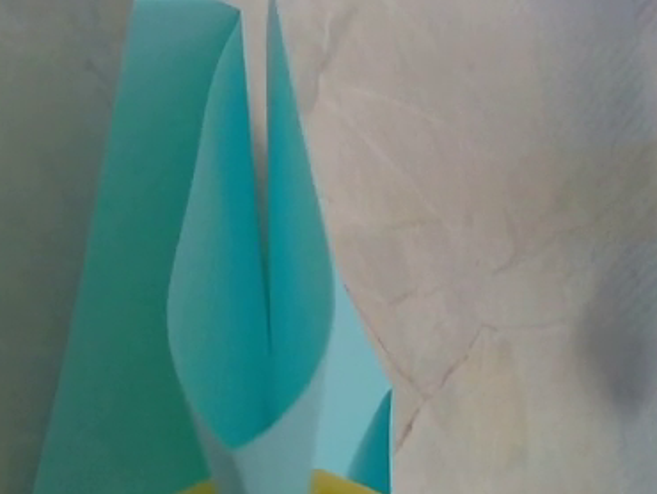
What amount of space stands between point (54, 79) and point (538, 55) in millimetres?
186

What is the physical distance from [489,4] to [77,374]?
0.170 metres

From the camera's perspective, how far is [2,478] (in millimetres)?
92

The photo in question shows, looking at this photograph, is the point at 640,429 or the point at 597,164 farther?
the point at 640,429

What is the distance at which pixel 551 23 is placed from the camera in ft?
0.832

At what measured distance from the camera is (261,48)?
0.446 feet

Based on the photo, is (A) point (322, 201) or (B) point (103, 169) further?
(A) point (322, 201)

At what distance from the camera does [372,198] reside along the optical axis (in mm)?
163

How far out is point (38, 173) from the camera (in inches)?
3.85

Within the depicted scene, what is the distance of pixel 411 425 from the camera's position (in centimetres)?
17.1

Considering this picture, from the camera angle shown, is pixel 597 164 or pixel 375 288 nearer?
pixel 375 288

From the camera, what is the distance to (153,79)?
114mm

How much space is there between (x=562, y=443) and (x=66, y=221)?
0.649 feet

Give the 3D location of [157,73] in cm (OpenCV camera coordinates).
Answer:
(-2.9, -2.9, 11.5)

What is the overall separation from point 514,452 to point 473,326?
0.151 feet

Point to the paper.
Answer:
(249,350)

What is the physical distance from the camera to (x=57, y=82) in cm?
10.1

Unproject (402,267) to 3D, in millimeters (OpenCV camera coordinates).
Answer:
(18, 5, 172)
